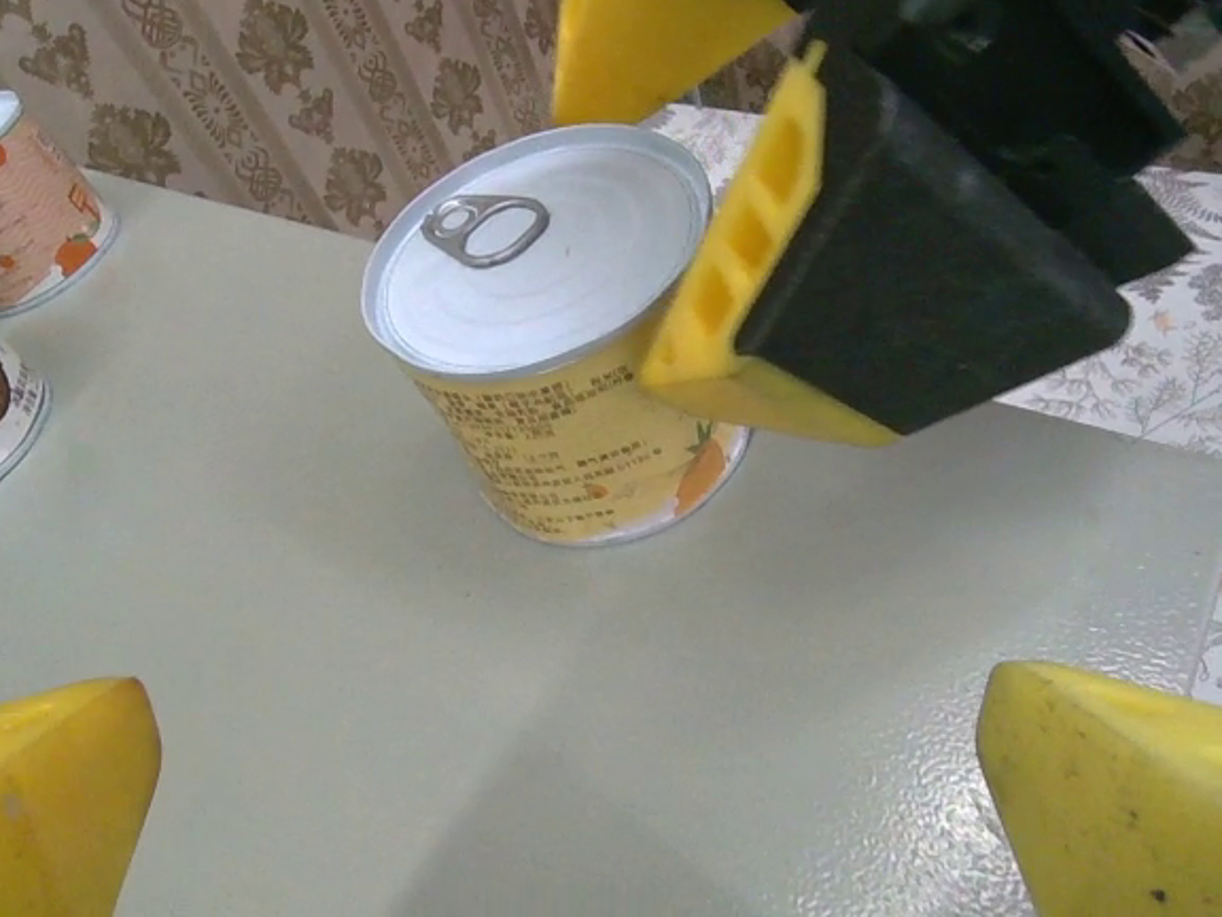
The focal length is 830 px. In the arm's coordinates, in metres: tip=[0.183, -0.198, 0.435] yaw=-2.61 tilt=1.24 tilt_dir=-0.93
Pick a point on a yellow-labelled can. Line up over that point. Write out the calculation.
Yellow-labelled can: pixel (544, 281)
Going straight down, the gripper lands at: (687, 877)
Gap right in the picture ≈ -0.005 m
Gap up in the picture ≈ 0.090 m
Picture right, in the arm's axes = (cos(yaw), sin(yaw)) = (cos(-2.61), sin(-2.61)) = (-0.862, -0.507)
Picture up, in the arm's axes = (-sin(yaw), cos(yaw)) = (0.507, -0.862)
Move = gap right × picture right + gap up × picture up = -0.005 × (-0.862, -0.507) + 0.090 × (0.507, -0.862) = (0.050, -0.075) m
Goal = tip + move = (0.183, -0.198) + (0.050, -0.075) = (0.233, -0.273) m
Distance to move = √(0.050² + (-0.075)²) = 0.090 m
Lined up already (within 0.02 m)? 0.090 ≥ 0.02, so no
